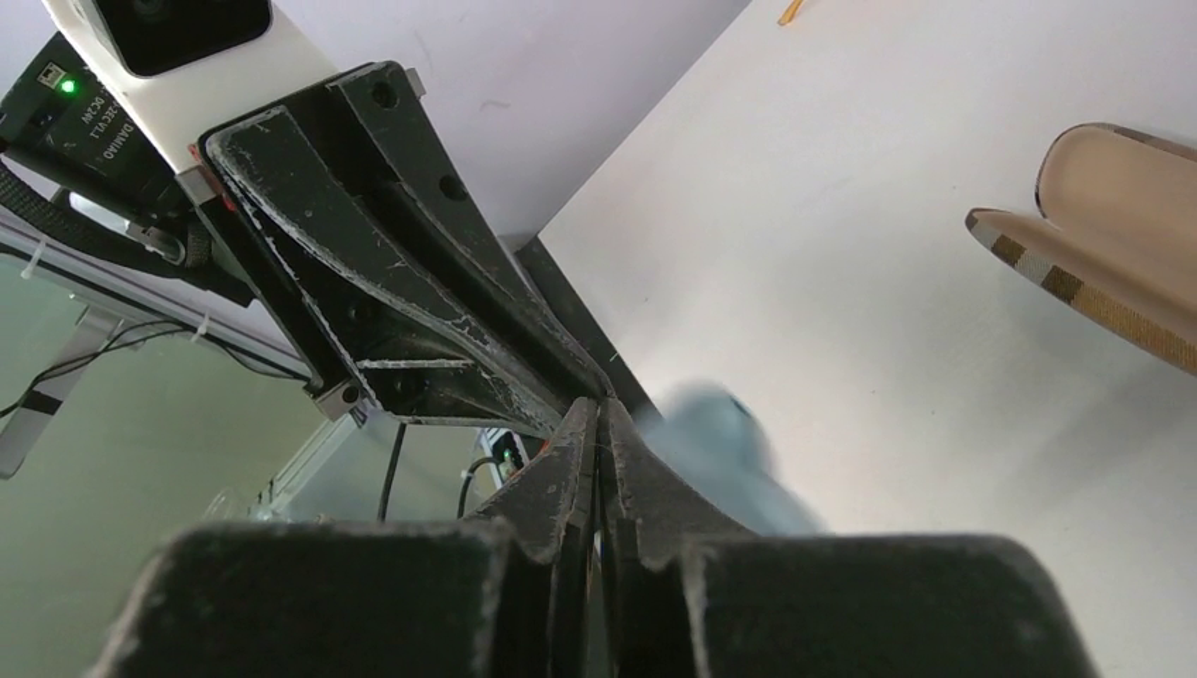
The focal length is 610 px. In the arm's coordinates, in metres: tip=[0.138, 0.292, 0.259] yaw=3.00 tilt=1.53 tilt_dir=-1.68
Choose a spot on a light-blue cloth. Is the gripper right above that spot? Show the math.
Light-blue cloth: at (709, 444)
Where the gripper would land: (918, 593)
Gap right in the picture ≈ -0.110 m
Gap up in the picture ≈ 0.120 m
Picture right, in the arm's axes = (cos(yaw), sin(yaw)) = (cos(3.00), sin(3.00)) = (-0.990, 0.141)
Picture up, in the arm's axes = (-sin(yaw), cos(yaw)) = (-0.141, -0.990)
Move = gap right * picture right + gap up * picture up = -0.110 * (-0.990, 0.141) + 0.120 * (-0.141, -0.990) = (0.092, -0.134) m
New position = tip + move = (0.138, 0.292) + (0.092, -0.134) = (0.230, 0.158) m
Distance to move = sqrt(0.092^2 + (-0.134)^2) = 0.163 m
Lined up (within 0.02 m)? 0.163 >= 0.02, so no
